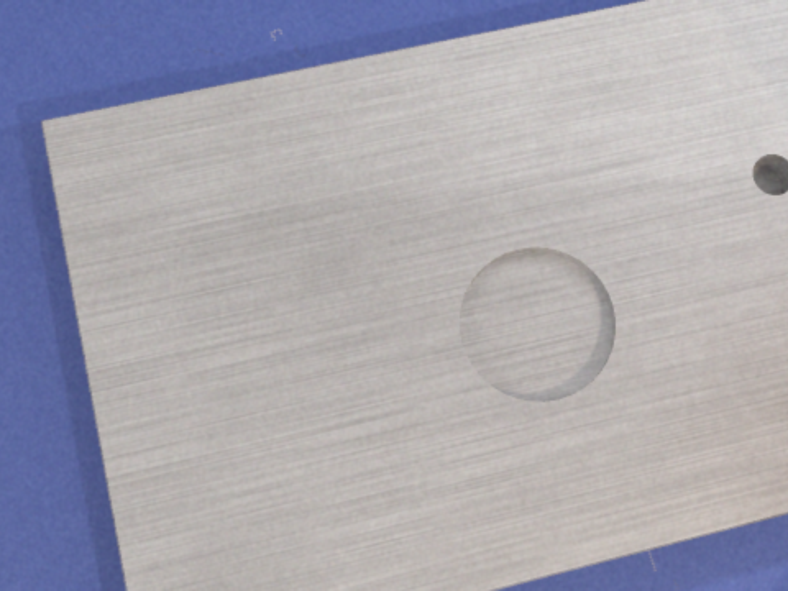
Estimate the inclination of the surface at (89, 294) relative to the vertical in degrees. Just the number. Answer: 90
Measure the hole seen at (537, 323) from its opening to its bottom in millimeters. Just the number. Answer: 4
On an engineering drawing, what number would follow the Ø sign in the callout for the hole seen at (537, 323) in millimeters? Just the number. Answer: 37
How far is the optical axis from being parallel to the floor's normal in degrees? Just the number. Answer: 13
